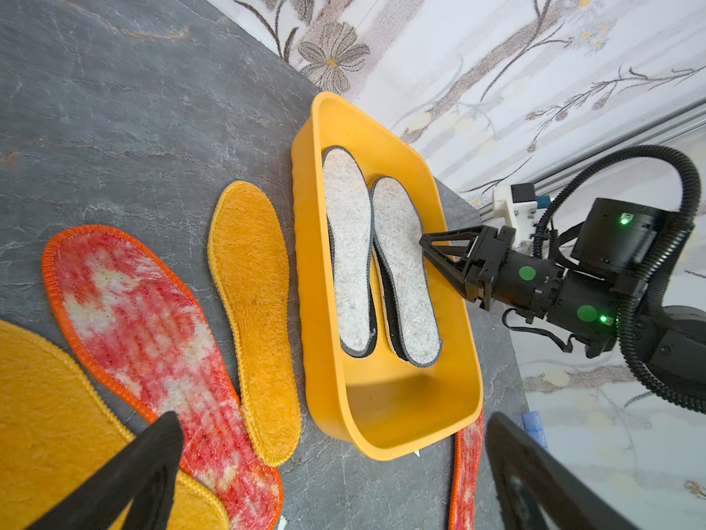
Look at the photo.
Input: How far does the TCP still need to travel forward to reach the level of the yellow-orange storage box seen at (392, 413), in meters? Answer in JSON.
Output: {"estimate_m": 0.161}
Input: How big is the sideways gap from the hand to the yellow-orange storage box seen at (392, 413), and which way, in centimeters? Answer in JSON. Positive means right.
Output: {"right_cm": 6.2}
